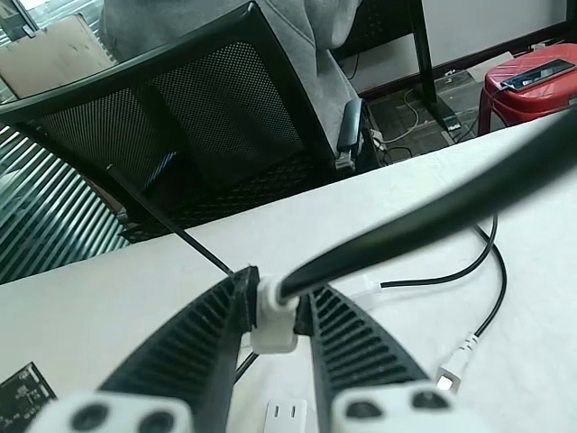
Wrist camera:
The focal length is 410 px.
Operator: How much distance lies between the spot at pixel <361, 150> and the white plug at <270, 328>, point to point (metres)? Format: JSON
Robot: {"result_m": 0.636}
Operator: What is the Euclidean distance between the spot at pixel <235, 17> and the spot at pixel <50, 99> (metres)? Format: JSON
Robot: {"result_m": 0.279}
Operator: which is deeper the spot at pixel <361, 150> or the white plug at <270, 328>
Format: JSON
Robot: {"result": "spot at pixel <361, 150>"}
Operator: What's the camera-distance offset of the spot at pixel <233, 167> beyond the spot at pixel <452, 253> (metres)? Format: JSON
Robot: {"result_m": 0.342}
Operator: How far is it from the spot at pixel <410, 316> over to the spot at pixel <233, 167> (metres)? Format: JSON
Robot: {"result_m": 0.438}
Operator: Assess if the spot at pixel <50, 99> is at a larger distance from the camera than the spot at pixel <480, 79>. Format: JSON
Robot: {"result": false}
